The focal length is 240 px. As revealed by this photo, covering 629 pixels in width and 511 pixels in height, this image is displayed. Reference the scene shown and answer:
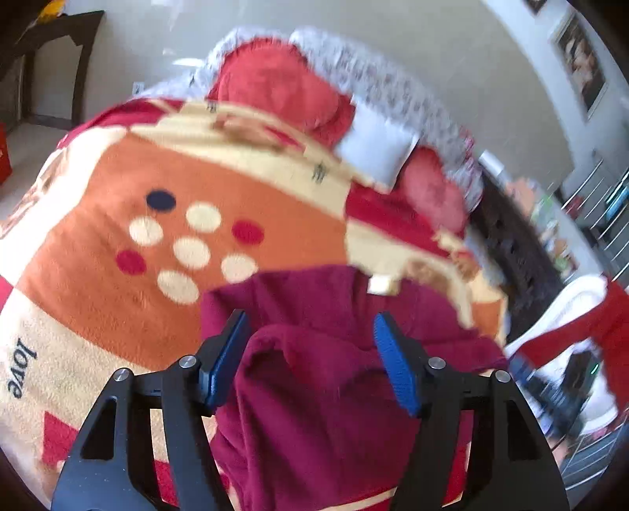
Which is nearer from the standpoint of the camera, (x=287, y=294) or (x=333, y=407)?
(x=333, y=407)

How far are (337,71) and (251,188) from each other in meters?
0.682

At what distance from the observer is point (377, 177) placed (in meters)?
0.731

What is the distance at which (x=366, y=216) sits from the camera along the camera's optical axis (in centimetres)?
38.0

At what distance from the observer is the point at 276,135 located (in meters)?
0.361

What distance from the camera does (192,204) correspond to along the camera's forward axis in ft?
0.772

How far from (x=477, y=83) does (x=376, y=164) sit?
1.002 meters

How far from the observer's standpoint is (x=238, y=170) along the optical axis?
0.942ft

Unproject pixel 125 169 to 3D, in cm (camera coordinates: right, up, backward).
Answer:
(-22.0, 10.5, -21.1)

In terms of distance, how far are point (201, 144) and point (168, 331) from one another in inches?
9.58

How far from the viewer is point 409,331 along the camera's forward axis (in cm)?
29.3

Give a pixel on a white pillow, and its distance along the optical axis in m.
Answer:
[374, 149], 0.690 m

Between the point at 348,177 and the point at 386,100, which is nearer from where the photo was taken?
the point at 348,177

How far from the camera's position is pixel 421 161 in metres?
0.836

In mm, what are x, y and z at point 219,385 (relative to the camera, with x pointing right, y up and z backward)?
(-32, -44, -71)

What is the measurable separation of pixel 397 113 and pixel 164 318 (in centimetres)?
93.8

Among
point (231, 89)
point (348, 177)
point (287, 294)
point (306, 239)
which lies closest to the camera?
point (287, 294)

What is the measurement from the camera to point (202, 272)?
0.224 m

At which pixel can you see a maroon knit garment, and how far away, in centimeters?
(315, 394), 18.8 centimeters
